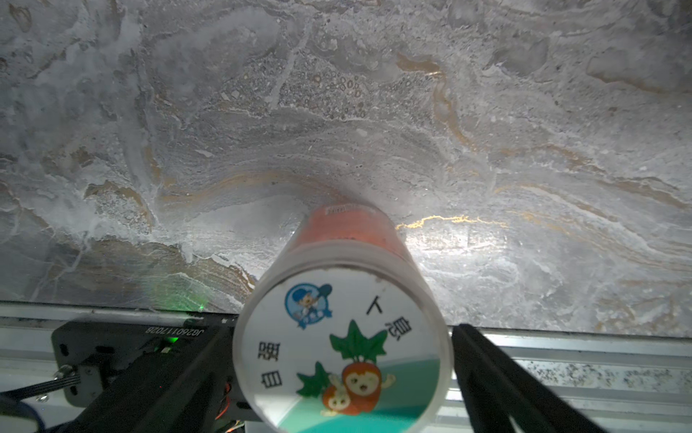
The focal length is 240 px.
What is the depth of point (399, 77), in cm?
15.0
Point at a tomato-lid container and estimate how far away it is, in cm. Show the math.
Pixel: (349, 298)
Edge pixels: (238, 318), (442, 318)
Apparent span = 442 - 238 = 204 px
Real span ≈ 7.2 cm
Depth = focal length · real span / apparent span = 240 · 7.2 / 204 = 8.5 cm
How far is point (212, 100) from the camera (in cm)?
15.9
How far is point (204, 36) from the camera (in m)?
0.152
